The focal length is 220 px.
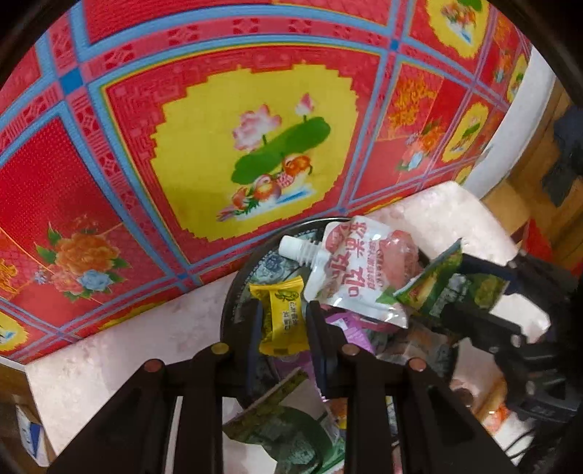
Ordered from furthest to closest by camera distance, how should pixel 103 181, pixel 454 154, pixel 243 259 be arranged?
pixel 454 154 > pixel 243 259 > pixel 103 181

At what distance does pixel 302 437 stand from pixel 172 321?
0.392 ft

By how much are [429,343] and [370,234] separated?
0.09 m

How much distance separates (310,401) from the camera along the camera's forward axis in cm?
8.3

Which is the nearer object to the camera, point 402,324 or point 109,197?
point 109,197

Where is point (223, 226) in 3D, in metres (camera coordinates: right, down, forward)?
(-0.037, -0.013, 0.136)

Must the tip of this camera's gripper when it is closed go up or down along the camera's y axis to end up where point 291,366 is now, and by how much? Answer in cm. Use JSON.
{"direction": "down", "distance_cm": 3.3}

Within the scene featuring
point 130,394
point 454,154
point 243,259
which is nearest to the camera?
point 130,394

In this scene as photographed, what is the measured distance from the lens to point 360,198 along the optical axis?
196 millimetres

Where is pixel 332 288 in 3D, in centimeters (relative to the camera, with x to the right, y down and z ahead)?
(3.0, 2.4, 12.9)

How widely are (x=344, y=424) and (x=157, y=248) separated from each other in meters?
0.15

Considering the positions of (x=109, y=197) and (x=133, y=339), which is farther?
(x=133, y=339)

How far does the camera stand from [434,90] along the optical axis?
11.0 centimetres

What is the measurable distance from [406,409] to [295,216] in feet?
0.47

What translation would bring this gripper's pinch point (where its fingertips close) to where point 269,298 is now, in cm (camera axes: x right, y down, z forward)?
(-0.7, -0.7, -1.0)

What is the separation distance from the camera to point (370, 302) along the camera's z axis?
0.400 ft

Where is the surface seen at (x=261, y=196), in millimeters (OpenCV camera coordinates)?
(-13, -31, 131)

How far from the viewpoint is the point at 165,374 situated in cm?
6.2

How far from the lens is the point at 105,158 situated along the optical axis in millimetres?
62

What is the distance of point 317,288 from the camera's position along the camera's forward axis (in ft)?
0.45

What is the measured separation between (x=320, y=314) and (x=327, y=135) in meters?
0.10

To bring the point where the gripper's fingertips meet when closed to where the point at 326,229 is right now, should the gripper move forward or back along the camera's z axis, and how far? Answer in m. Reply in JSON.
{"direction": "forward", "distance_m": 0.033}

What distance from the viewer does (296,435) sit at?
0.216 feet

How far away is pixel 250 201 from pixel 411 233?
0.16 metres

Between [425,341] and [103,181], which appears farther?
[425,341]

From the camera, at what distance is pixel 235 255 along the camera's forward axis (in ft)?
0.56

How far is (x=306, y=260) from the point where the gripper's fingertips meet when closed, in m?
0.04
